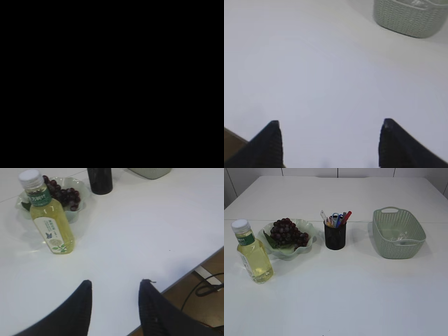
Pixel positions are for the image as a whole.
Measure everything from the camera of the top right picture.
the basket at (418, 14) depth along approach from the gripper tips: 0.341 metres
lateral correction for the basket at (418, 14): Right
